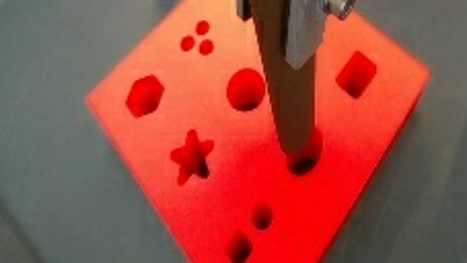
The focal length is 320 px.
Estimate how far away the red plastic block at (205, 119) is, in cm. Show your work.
Real span ~ 23.8 cm
Edges: (117, 65), (350, 209)
Span in the image = sqrt((350 - 117)**2 + (209 - 65)**2) = 274 px
Distance from the camera = focal length * real span / span in the image = 320 * 23.8 / 274 = 27.8 cm
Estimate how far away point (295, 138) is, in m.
0.227
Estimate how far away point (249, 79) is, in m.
0.313
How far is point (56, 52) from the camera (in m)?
0.400
